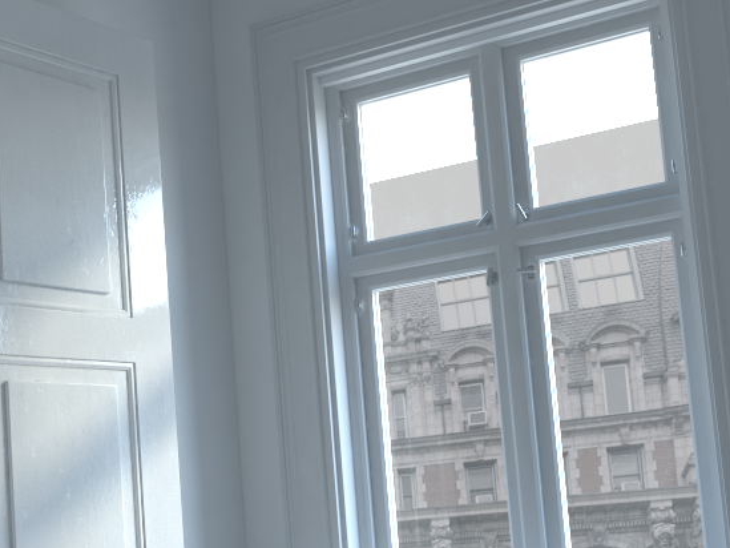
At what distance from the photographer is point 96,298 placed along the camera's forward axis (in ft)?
9.54

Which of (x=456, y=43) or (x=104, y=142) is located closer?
(x=104, y=142)

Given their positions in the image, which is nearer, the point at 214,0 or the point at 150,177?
the point at 150,177

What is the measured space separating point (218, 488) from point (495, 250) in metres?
1.05

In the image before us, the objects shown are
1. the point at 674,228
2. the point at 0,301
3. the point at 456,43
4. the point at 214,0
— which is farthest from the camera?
the point at 214,0

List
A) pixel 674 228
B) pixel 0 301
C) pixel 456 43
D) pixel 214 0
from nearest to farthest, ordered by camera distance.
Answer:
1. pixel 0 301
2. pixel 674 228
3. pixel 456 43
4. pixel 214 0

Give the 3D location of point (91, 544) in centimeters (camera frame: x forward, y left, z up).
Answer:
(274, 64, -63)

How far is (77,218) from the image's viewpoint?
2.90 m

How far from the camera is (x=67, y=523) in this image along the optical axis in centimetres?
270

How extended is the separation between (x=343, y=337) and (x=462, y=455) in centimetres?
49

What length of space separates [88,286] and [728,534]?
1640mm

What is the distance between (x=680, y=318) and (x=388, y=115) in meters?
1.07

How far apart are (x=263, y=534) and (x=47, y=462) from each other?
2.96ft

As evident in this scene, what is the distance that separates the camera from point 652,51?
3089 millimetres

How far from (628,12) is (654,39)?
0.10 metres

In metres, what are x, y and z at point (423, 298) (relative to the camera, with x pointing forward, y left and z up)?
(3.35, -0.17, -0.07)

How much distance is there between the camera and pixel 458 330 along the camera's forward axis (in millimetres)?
3283

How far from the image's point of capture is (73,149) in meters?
2.94

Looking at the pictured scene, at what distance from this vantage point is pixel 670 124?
3.03m

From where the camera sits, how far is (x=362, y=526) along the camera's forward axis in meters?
3.29

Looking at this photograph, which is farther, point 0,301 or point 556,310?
point 556,310

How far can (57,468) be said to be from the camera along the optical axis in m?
2.71

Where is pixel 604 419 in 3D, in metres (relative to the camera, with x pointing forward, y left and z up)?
(3.03, -0.63, -0.38)
